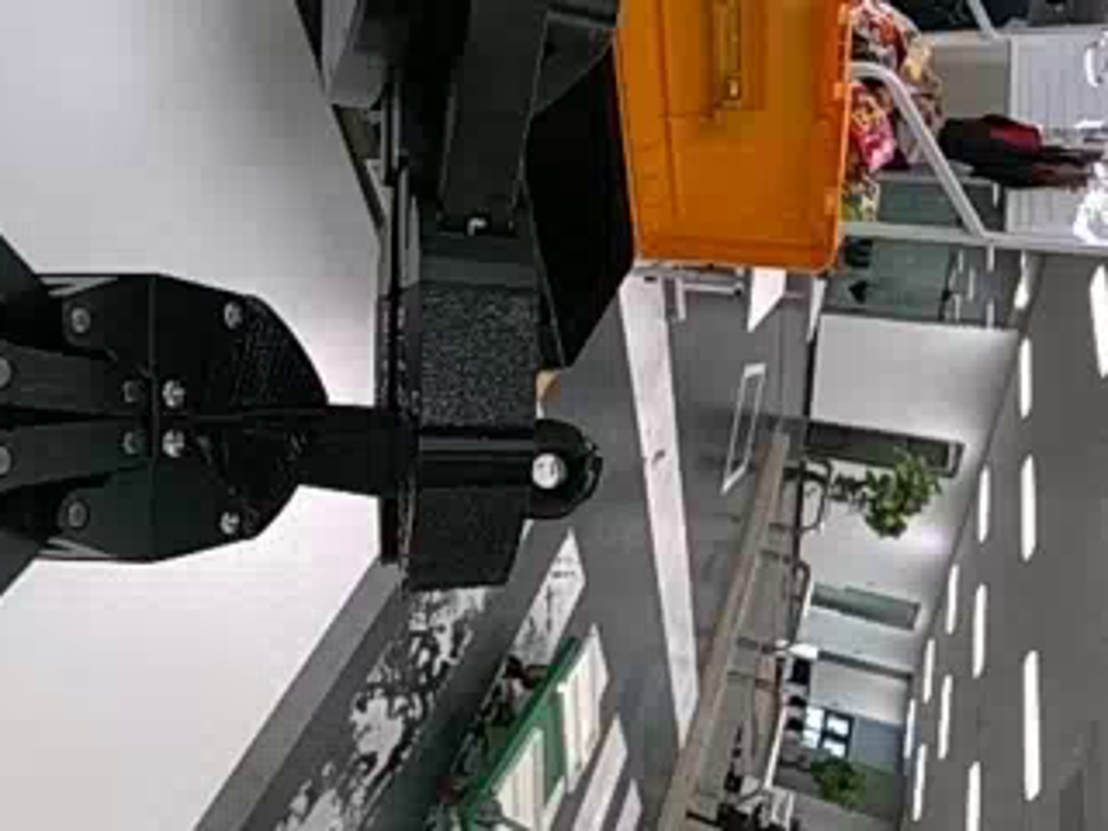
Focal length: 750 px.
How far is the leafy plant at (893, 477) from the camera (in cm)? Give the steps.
Real span ≈ 84.3 cm
Edges: (863, 513), (912, 455)
Span in pixels = √((912 - 863)² + (513 - 455)²) = 76 px
Depth = focal length × real span / span in pixels = 750 × 84.3 / 76 = 831.9 cm
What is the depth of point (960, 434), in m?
10.041
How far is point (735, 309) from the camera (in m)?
5.676
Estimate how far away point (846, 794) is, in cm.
1117.3
